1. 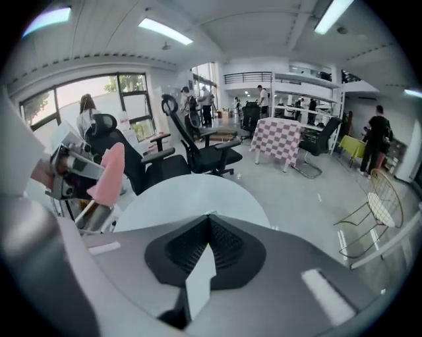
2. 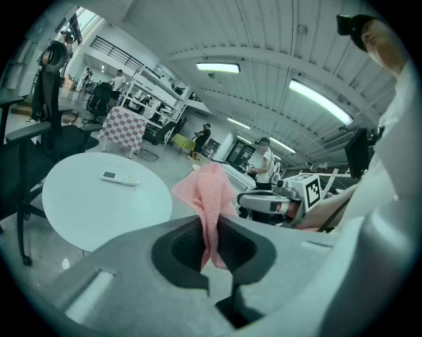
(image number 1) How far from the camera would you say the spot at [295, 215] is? 82.8 cm.
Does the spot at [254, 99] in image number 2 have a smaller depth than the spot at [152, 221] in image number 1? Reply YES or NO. NO.
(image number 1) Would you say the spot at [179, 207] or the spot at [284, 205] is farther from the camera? The spot at [284, 205].
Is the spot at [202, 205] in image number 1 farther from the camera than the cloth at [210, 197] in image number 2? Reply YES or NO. YES.
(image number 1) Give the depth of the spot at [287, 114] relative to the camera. 526.1 cm.
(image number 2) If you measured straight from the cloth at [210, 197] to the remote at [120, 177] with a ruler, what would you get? 45.5 cm.
